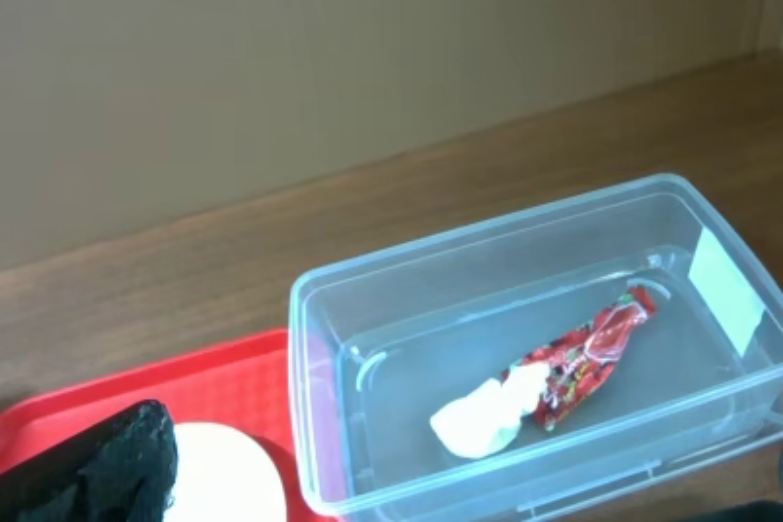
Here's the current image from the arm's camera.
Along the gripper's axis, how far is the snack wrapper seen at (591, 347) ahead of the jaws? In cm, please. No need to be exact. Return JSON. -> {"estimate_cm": 32}
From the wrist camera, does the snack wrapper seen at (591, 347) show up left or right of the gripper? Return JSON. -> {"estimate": "right"}
